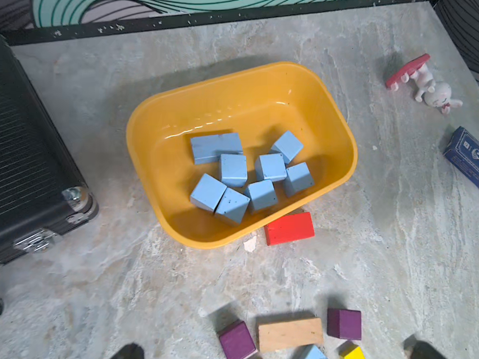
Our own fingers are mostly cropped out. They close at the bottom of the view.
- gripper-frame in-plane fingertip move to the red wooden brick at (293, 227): 2.2 cm right; 10.5 cm down.
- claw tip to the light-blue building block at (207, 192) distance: 23.7 cm.
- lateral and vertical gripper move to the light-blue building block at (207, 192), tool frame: 7.6 cm left; 5.3 cm down.
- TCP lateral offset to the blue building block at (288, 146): 1.5 cm right.
